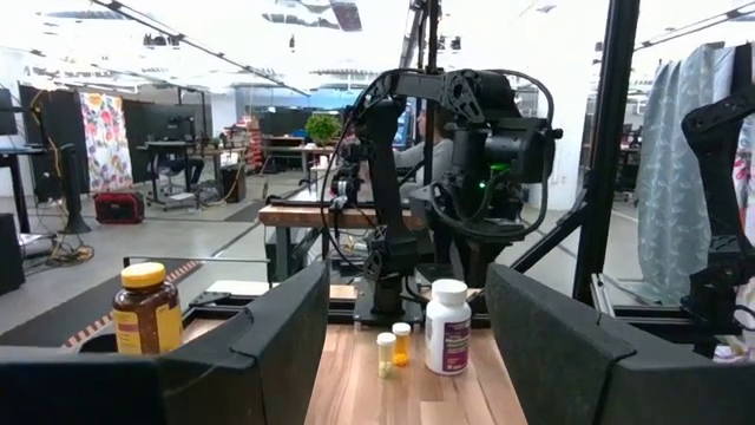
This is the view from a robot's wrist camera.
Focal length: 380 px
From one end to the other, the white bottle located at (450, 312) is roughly 13.8 centimeters.
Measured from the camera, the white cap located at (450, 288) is 53.3 centimeters away.
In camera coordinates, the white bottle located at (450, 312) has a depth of 52.6 centimeters.
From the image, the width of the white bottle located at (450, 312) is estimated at 6.1 centimeters.
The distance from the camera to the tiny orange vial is 57.2 centimeters.
